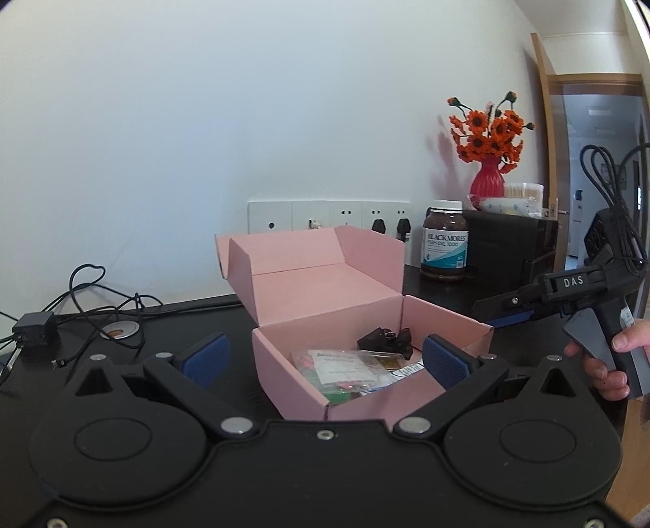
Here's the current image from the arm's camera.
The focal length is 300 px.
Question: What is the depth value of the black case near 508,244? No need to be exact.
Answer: 544 mm.

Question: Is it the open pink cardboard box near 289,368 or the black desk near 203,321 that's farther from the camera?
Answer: The black desk.

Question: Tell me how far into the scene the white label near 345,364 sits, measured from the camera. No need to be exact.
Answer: 247 mm.

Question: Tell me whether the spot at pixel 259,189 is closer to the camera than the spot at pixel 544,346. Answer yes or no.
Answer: No.

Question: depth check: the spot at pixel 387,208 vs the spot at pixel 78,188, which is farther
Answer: The spot at pixel 387,208.

